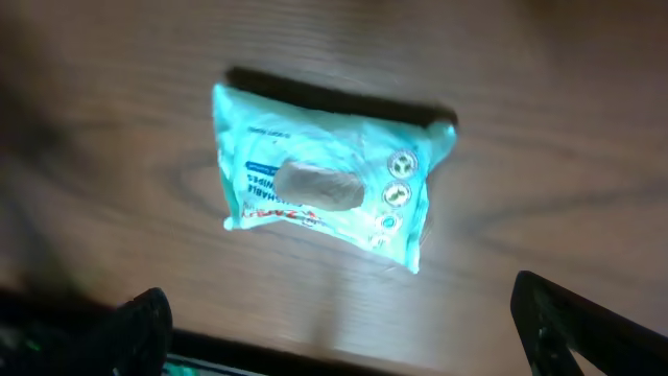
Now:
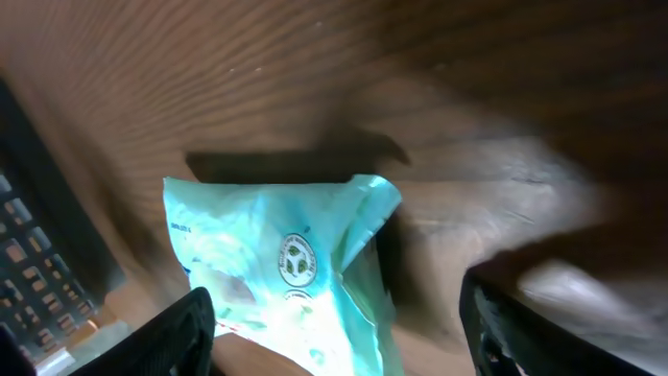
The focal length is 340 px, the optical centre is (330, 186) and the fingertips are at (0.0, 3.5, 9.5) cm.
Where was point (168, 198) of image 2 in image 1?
[241, 106]
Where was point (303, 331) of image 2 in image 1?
[389, 206]
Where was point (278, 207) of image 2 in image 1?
[386, 132]
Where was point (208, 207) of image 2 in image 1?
[310, 121]
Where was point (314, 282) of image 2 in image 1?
[414, 178]
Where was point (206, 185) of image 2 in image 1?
[279, 102]
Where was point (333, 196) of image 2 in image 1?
[428, 132]
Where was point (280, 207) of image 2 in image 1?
[387, 132]
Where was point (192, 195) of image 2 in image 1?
[279, 109]
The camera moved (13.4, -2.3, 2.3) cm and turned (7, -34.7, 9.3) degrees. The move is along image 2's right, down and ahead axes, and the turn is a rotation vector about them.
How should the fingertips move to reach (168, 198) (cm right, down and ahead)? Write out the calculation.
Same point in image 1: (241, 106)
Lens distortion: small
With the camera's turn undone = (241, 106) rotated by (-7, 34.7, -9.3) degrees = (444, 147)
Shift in x = 444 − 168 = 276 px
Pixels from centre = 444 − 330 = 114 px
Depth = (focal length × move right − pixels from centre × move ahead) / shift = (340 × 13.4 − 114 × 2.3) / 276 = (4556 − 262.2) / 276 = 4293.8 / 276 = 15.6 cm
Right of the camera = (x − centre x) × depth / focal length = (168 − 330) × 15.6 / 340 = -7.4 cm
Down from the camera = (y − centre y) × depth / focal length = (198 − 186) × 15.6 / 340 = 0.6 cm
From the fingertips = (right, down, depth) − fingertips = (-7.4, 0.6, 15.6) − (0.0, 3.5, 9.5) = (-7.4, -2.9, 6.1) cm
Between the fingers? no
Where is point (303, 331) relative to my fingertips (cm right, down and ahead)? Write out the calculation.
Same point in image 1: (389, 206)
Lens distortion: small
With the camera's turn undone = (389, 206) rotated by (-7, 34.7, -9.3) degrees = (676, 230)
Shift in x = 676 − 303 = 373 px
Pixels from centre = 676 − 330 = 346 px
Depth = (focal length × move right − pixels from centre × move ahead) / shift = (340 × 13.4 − 346 × 2.3) / 373 = (4556 − 795.8) / 373 = 3760.2 / 373 = 10.1 cm
Right of the camera = (x − centre x) × depth / focal length = (303 − 330) × 10.1 / 340 = -0.8 cm
Down from the camera = (y − centre y) × depth / focal length = (331 − 186) × 10.1 / 340 = 4.3 cm
From the fingertips = (right, down, depth) − fingertips = (-0.8, 4.3, 10.1) − (0.0, 3.5, 9.5) = (-0.8, 0.8, 0.6) cm
Between the fingers? maybe
